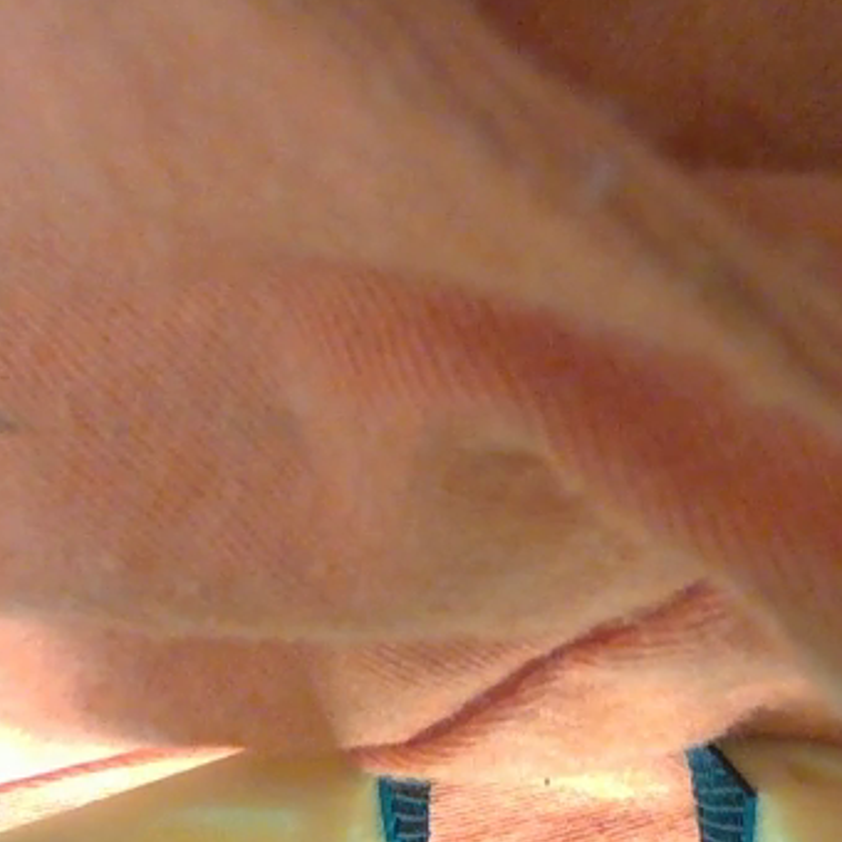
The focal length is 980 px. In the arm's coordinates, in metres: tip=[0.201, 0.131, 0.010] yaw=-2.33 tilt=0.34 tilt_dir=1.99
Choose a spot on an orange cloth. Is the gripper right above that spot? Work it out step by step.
Orange cloth: at (516, 313)
Where the gripper would land: (573, 759)
Gap right in the picture ≈ -0.003 m
Gap up in the picture ≈ 0.052 m
Picture right, in the arm's axes = (cos(yaw), sin(yaw)) = (cos(-2.33), sin(-2.33)) = (-0.688, -0.725)
Picture up, in the arm's axes = (-sin(yaw), cos(yaw)) = (0.725, -0.688)
Move = gap right × picture right + gap up × picture up = -0.003 × (-0.688, -0.725) + 0.052 × (0.725, -0.688) = (0.040, -0.034) m
New position = tip + move = (0.201, 0.131) + (0.040, -0.034) = (0.241, 0.097) m
Distance to move = √(0.040² + (-0.034)²) = 0.052 m
Lined up (within 0.02 m)? 0.052 ≥ 0.02, so no
